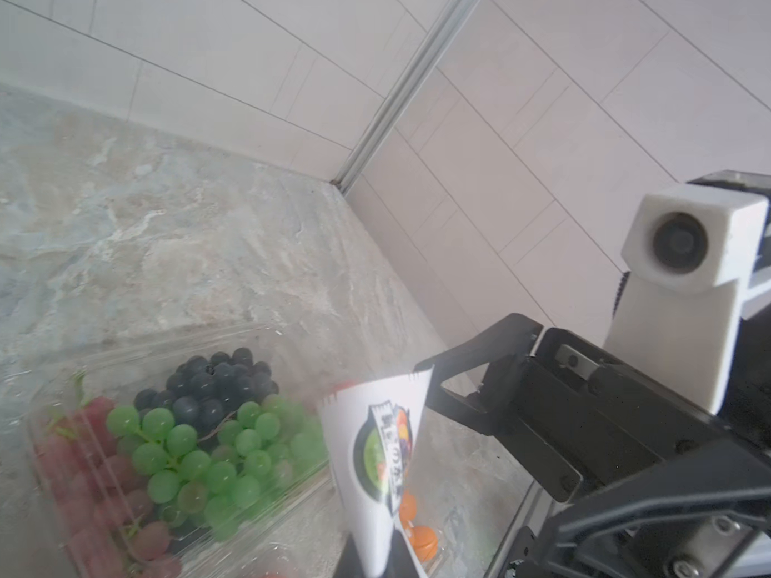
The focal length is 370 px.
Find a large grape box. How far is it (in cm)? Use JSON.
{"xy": [171, 480], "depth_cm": 23.1}
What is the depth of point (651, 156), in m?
0.559
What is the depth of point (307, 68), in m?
0.613
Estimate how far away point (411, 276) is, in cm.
81.9
